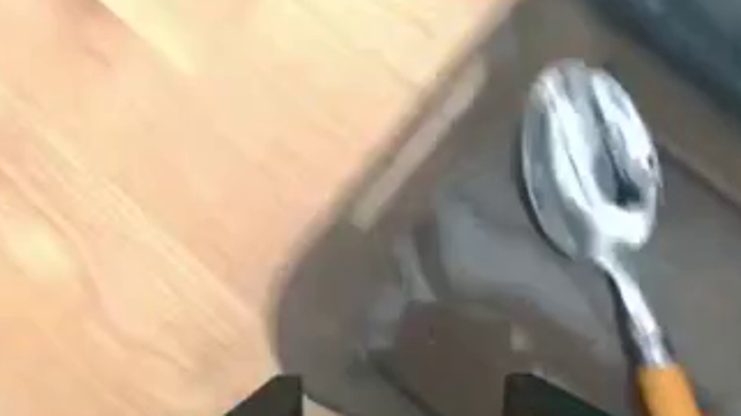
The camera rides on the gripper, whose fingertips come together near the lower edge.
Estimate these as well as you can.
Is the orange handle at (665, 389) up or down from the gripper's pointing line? down
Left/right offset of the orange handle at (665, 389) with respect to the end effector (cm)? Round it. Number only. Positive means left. -9
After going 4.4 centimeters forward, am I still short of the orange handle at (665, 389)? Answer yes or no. yes
